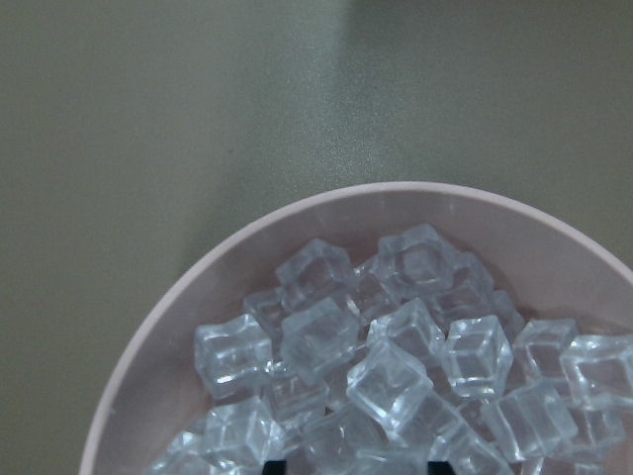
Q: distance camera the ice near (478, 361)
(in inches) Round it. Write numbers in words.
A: seven inches
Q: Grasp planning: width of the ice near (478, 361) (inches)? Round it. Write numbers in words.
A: one inch
